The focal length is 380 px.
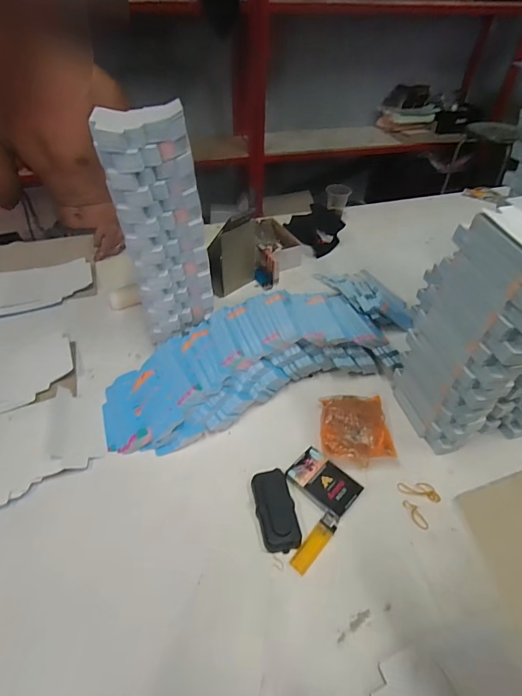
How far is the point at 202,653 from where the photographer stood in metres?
0.42

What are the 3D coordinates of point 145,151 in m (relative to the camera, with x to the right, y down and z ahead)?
(-0.155, -0.265, 0.513)

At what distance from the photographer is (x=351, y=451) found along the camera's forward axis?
586 mm

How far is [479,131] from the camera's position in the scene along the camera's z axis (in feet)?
5.24

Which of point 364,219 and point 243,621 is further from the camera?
point 364,219

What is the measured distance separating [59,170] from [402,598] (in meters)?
1.14

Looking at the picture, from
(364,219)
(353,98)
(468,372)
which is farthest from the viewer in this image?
(353,98)

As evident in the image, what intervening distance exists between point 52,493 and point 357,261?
1.02 m

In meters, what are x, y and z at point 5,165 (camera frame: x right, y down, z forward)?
(-0.610, -0.437, 0.913)

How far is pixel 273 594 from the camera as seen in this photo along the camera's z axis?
0.46m

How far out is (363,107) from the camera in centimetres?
181.3

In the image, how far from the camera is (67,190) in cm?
100.5

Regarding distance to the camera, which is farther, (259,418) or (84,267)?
(84,267)

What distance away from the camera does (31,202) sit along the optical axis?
5.127ft

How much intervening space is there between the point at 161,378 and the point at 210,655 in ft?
1.20

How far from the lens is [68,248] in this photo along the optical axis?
1.21 meters

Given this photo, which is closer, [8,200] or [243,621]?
[243,621]

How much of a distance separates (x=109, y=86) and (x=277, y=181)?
131.2cm

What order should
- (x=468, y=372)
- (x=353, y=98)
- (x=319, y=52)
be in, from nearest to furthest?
(x=468, y=372)
(x=319, y=52)
(x=353, y=98)

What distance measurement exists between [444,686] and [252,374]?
44.3 cm

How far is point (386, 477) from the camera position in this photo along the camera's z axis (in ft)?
1.85

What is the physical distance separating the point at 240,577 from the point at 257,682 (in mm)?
101

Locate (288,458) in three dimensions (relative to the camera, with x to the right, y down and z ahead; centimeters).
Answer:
(4.2, 17.0, 58.4)
